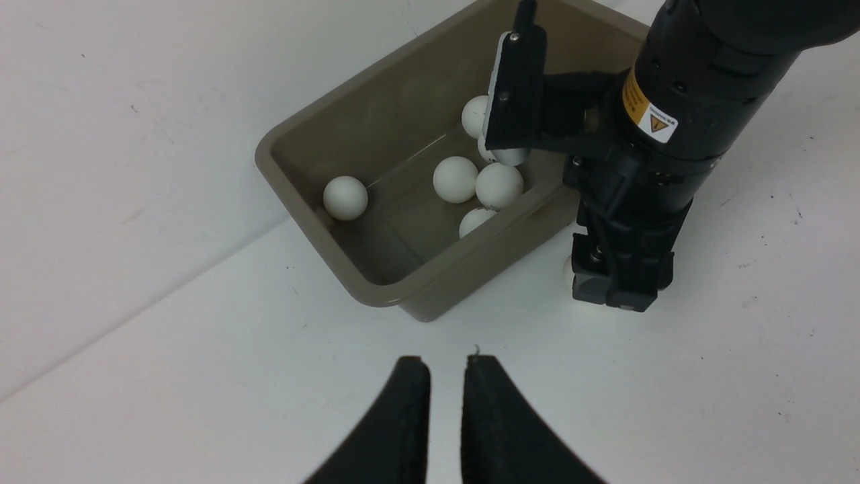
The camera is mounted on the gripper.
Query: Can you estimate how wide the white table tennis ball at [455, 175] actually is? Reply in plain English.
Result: A grasp on the white table tennis ball at [455, 175] requires a jaw opening of about 3.6 cm.
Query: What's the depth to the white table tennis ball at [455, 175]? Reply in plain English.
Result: The distance from the camera to the white table tennis ball at [455, 175] is 50.7 cm.
